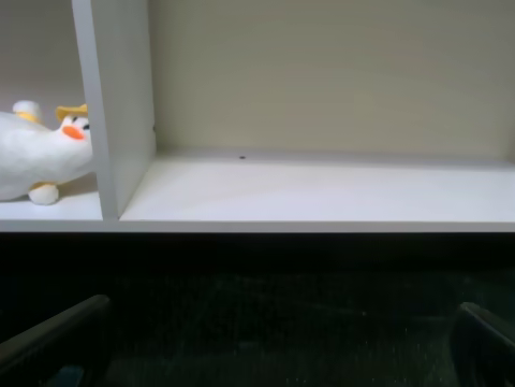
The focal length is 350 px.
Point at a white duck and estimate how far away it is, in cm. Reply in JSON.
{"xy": [16, 156], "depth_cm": 29.1}
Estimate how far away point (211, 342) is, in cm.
30.2
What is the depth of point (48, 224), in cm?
29.2
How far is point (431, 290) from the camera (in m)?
0.388
